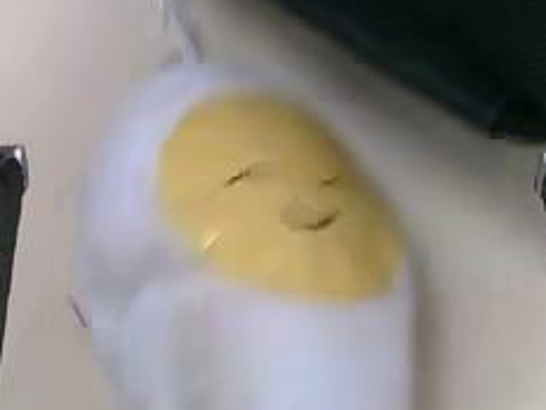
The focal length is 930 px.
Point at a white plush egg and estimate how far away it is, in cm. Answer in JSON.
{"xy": [243, 255], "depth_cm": 13.9}
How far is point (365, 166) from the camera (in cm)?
18.2
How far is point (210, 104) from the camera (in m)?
0.160
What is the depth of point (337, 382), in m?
0.134
